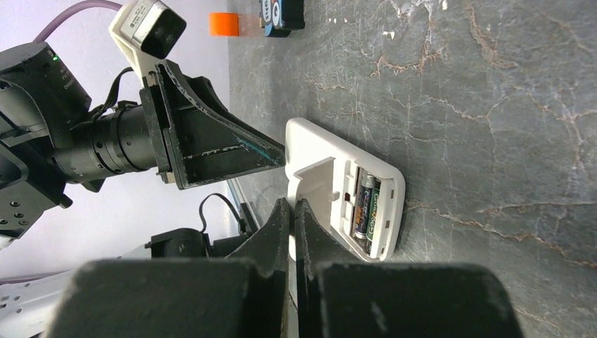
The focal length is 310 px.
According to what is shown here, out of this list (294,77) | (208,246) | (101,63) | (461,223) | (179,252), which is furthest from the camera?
(101,63)

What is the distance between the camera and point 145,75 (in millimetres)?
243

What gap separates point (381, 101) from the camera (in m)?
0.162

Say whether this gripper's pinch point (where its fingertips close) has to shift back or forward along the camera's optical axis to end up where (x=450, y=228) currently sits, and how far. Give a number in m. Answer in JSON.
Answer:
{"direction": "back", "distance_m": 0.021}

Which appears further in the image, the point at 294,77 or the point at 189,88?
the point at 294,77

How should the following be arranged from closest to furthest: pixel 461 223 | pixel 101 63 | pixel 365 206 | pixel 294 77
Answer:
pixel 461 223
pixel 365 206
pixel 294 77
pixel 101 63

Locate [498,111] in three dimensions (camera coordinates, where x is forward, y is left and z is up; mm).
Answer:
(104, -69, 20)

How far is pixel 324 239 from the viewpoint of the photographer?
3.70 inches

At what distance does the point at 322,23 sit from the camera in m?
0.212

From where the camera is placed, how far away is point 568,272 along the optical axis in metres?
0.090

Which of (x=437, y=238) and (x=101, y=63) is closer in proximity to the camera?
(x=437, y=238)

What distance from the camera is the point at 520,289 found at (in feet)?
0.340

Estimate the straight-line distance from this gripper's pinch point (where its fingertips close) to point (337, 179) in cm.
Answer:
4.4

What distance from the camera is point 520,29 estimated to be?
9.4 cm

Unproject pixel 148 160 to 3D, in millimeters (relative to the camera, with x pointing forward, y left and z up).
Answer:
(263, 129, 9)

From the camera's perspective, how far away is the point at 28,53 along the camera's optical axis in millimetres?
220

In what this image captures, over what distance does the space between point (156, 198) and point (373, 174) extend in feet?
2.209

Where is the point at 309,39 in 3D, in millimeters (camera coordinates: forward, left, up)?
(234, -10, 101)

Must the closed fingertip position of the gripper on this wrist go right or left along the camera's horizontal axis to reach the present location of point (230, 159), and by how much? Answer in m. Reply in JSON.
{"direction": "left", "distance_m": 0.052}

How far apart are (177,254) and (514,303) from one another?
39.7 cm

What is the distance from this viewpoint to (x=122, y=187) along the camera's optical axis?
0.674 m

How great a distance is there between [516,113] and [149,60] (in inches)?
10.10

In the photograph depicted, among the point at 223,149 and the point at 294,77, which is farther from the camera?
the point at 294,77

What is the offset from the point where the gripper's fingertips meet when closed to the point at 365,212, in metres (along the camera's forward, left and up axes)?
(0.013, -0.038, -0.006)

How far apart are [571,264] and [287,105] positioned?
24.1cm

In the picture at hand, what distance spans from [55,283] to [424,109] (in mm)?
486

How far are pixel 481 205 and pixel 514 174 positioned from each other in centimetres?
1.8
